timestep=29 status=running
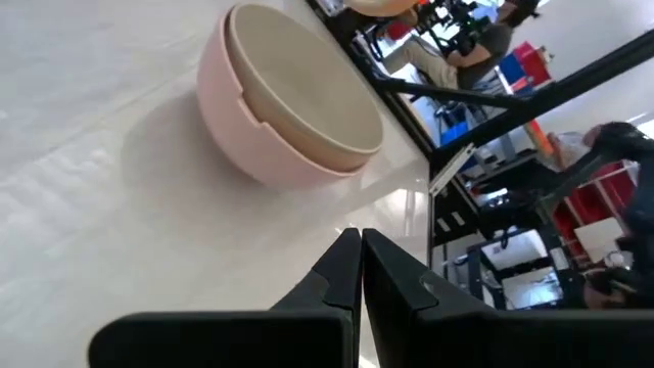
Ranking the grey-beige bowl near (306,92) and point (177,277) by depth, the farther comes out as the grey-beige bowl near (306,92).
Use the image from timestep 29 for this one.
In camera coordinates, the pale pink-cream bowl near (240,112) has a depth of 229mm.
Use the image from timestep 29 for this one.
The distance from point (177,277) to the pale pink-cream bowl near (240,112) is 127mm.
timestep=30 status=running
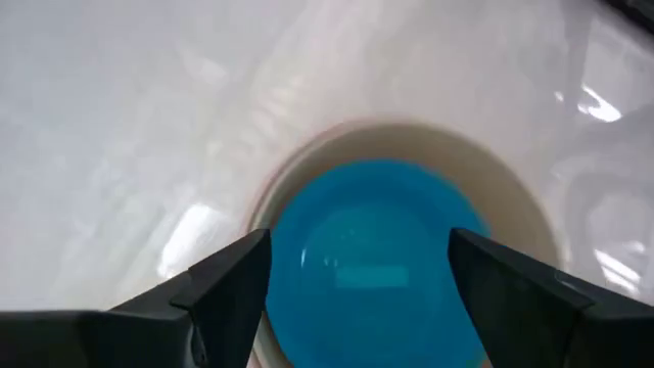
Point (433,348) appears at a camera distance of 177mm.
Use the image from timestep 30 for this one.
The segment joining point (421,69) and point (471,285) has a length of 278mm.
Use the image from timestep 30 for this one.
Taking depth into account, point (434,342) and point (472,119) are 232mm apart.
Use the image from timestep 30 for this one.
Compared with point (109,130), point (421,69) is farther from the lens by 84mm.
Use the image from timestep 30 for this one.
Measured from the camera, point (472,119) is 330mm away.
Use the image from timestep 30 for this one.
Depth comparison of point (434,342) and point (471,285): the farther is point (434,342).
